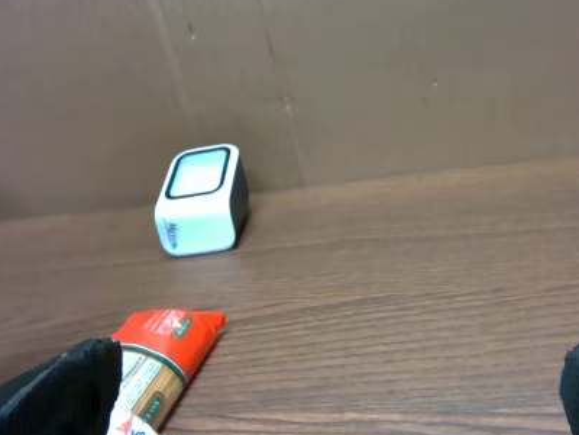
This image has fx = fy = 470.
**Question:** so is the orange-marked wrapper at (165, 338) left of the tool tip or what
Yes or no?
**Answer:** yes

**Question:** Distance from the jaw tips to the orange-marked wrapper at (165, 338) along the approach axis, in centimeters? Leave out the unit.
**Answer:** 20.6

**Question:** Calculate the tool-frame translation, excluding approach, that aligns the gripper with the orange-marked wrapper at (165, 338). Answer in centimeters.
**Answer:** 13.5 to the left and 17.7 down

